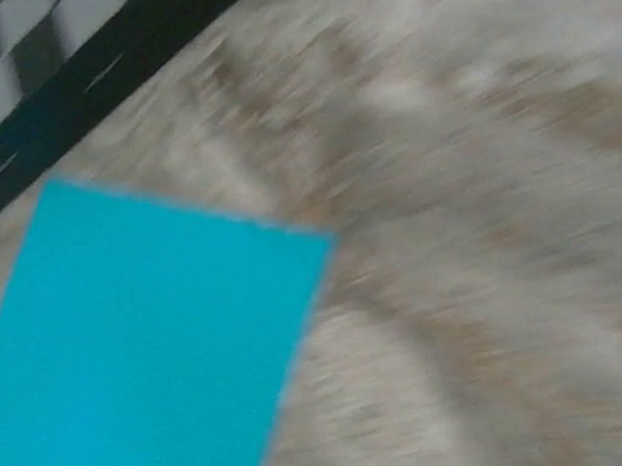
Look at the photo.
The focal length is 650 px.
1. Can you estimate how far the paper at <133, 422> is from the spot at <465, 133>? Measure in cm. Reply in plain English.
19.0 centimetres or so.
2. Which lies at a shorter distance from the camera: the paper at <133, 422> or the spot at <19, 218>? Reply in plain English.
Pretty sure it's the paper at <133, 422>.
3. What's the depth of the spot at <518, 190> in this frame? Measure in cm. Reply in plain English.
22.7 centimetres.
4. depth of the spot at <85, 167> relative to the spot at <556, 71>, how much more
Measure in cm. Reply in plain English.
Approximately 12.9 centimetres.
